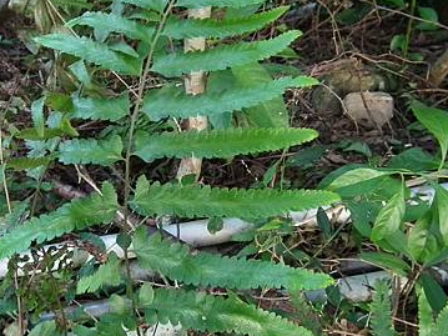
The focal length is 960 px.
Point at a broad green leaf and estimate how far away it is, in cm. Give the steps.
Position in the image: (219, 143)
Opposite edges: (134, 148), (317, 134)
Apparent size = sqrt((317 - 134)^2 + (148 - 134)^2) = 184 px
Actual size ≈ 12.7 cm
Depth = focal length * actual size / apparent size = 960 * 12.7 / 184 = 66.3 cm
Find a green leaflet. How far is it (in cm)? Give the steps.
Position in the image: (224, 201)
Opposite edges: (131, 201), (336, 201)
Apparent size = 336 - 131 = 205 px
Actual size ≈ 14.0 cm
Depth = focal length * actual size / apparent size = 960 * 14.0 / 205 = 65.6 cm
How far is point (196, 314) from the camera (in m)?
0.653
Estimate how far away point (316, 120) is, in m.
1.075
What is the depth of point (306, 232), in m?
0.912
